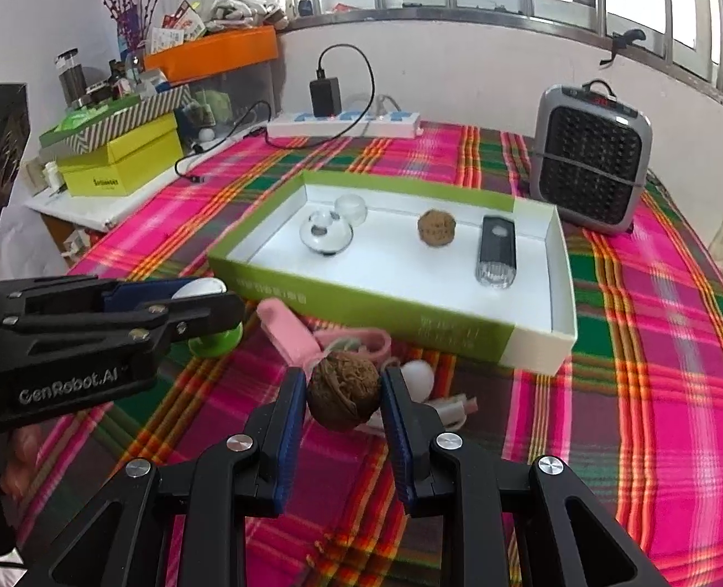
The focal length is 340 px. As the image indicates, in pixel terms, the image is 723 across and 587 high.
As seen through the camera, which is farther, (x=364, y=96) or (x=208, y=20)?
(x=364, y=96)

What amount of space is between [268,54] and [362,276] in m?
0.58

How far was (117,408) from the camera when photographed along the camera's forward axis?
0.563 ft

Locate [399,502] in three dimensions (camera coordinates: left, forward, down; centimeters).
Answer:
(-1.9, 13.6, 9.7)

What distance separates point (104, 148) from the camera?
0.37 metres

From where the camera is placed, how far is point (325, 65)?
587 millimetres

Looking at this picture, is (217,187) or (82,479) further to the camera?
(217,187)

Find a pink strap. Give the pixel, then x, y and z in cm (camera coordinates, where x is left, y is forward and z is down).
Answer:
[289,333], at (4.0, 18.6, 2.3)

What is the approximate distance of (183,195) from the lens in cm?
38.8

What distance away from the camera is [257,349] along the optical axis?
206 millimetres

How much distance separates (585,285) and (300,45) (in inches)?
27.10

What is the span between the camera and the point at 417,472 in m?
0.07

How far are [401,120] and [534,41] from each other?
296 millimetres

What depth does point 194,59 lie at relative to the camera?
456 mm

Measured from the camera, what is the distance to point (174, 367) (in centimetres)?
19.7

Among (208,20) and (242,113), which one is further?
(242,113)

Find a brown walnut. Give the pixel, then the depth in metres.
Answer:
(343, 391), 0.111 metres

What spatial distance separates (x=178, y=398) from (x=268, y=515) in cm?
14.6

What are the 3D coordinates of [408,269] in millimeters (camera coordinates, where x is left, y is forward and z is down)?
(-35, 250, -17)
